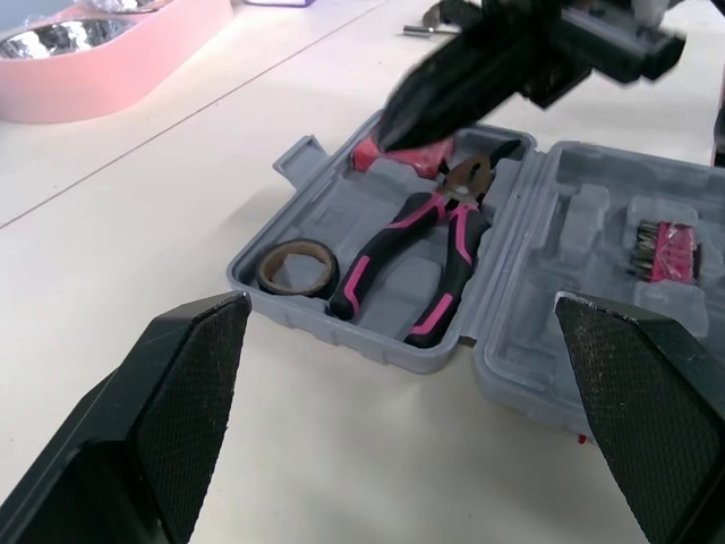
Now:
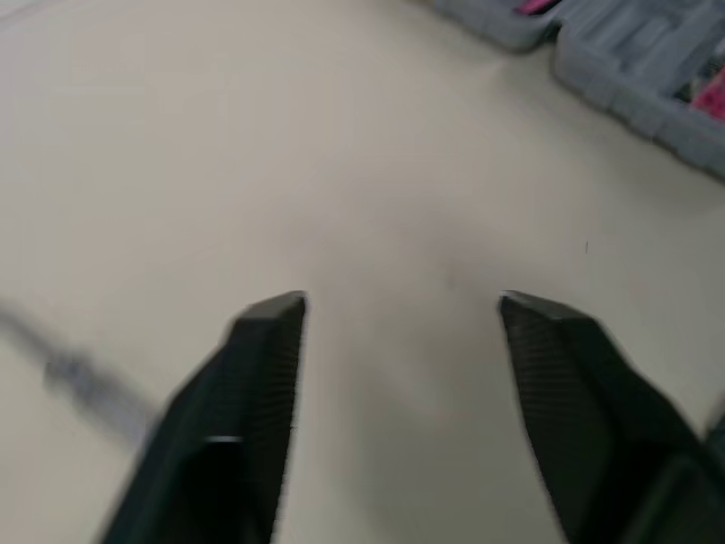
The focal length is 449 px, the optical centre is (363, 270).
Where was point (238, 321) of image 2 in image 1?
on the gripper
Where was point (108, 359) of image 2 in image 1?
out of view
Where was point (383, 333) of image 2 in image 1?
out of view
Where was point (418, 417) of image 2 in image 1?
out of view
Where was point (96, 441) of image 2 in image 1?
out of view
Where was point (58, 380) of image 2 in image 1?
out of view
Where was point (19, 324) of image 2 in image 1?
out of view
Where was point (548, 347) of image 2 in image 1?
on the gripper
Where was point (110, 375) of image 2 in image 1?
out of view
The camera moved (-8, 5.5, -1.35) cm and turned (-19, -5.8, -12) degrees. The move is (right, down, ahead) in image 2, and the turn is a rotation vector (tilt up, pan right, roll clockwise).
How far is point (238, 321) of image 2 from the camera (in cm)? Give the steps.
Same point in image 1: it moves with the camera, so can't triangulate
Depth by eye ≈ 7.8 cm
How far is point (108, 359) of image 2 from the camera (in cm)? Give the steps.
Same point in image 1: out of view, so can't triangulate
Depth by eye ≈ 16.5 cm
